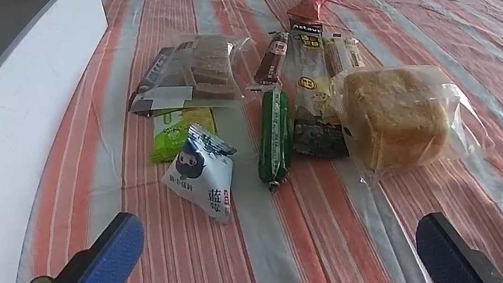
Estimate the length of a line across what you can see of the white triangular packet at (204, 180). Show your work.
Actual size: about 4.8 cm
Endpoints: (192, 204), (224, 143)
Apparent size = sqrt((224 - 192)^2 + (204 - 143)^2) = 69 px
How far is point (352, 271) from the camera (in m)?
0.180
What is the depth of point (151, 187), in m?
0.225
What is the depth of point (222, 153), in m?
0.225
